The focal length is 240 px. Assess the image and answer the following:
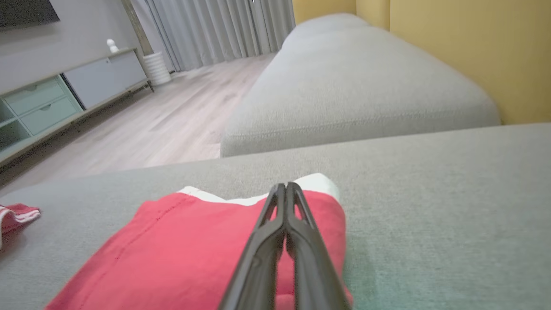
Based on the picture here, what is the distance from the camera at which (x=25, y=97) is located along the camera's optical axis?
1615 millimetres

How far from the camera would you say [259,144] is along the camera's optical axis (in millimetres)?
484

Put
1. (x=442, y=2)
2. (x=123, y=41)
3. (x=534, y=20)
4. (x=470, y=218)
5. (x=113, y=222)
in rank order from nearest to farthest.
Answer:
(x=470, y=218), (x=113, y=222), (x=534, y=20), (x=442, y=2), (x=123, y=41)

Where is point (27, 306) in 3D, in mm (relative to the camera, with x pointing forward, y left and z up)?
(180, 206, -125)

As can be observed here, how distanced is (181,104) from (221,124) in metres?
0.82

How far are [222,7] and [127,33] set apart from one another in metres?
1.22

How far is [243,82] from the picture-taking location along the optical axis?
2252mm

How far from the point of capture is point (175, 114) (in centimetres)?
189.7

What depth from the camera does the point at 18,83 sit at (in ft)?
6.10

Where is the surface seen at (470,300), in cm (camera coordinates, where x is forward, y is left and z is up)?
(11.9, -11.0, -8.2)

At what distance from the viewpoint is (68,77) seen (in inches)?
74.04

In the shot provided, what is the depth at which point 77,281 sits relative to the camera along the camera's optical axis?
0.456 feet

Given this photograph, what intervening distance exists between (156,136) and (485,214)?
170.8 cm

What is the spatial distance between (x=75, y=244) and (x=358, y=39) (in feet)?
3.29

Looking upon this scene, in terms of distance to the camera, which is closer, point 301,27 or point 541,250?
point 541,250

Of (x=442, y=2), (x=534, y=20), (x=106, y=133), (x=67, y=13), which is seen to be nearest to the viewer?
(x=534, y=20)

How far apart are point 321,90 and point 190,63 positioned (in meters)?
3.63

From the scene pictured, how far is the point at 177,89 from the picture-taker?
105.47 inches

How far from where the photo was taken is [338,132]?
447mm

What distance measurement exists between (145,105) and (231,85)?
890mm

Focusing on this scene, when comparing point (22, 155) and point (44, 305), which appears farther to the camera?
point (22, 155)

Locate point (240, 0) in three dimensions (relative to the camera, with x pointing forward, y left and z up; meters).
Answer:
(3.156, 0.453, 1.988)

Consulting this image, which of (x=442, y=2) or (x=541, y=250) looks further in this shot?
(x=442, y=2)
